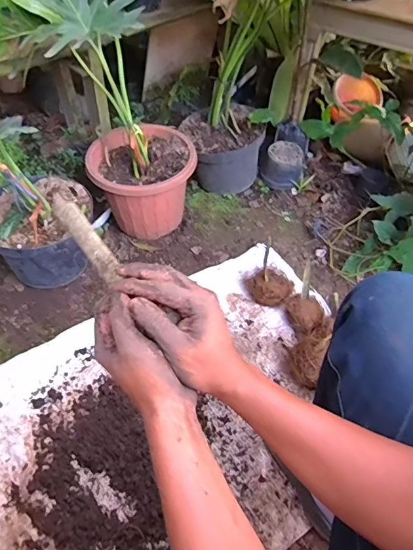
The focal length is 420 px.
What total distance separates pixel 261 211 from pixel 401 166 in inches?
18.62

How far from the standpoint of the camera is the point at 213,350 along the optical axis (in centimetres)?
39.2

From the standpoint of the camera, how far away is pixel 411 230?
44.02 inches

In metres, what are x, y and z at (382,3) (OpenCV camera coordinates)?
(0.477, -0.737, 1.133)

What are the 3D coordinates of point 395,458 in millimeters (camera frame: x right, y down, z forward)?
(173, 167, 382)

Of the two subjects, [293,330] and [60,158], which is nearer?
[293,330]

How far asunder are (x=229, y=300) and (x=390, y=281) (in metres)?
0.608

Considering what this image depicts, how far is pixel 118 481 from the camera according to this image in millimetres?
774

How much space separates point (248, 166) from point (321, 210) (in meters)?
0.282

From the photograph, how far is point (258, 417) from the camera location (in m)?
0.397

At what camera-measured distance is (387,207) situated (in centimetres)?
122.4

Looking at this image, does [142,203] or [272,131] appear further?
[272,131]

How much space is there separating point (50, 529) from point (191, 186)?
102.6 cm

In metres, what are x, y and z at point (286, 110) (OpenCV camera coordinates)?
(0.277, -0.570, 1.444)

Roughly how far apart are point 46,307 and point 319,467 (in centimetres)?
85.1

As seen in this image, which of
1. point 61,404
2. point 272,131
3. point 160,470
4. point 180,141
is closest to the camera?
point 160,470

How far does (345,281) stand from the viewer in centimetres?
113.6

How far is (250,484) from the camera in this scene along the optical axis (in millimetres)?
768

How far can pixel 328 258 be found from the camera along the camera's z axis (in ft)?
3.937

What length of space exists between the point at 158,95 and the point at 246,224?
0.872 meters

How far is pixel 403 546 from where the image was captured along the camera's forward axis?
353 mm

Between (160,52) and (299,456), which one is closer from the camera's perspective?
(299,456)

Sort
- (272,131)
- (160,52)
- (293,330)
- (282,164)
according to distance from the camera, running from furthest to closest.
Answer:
(160,52), (272,131), (282,164), (293,330)
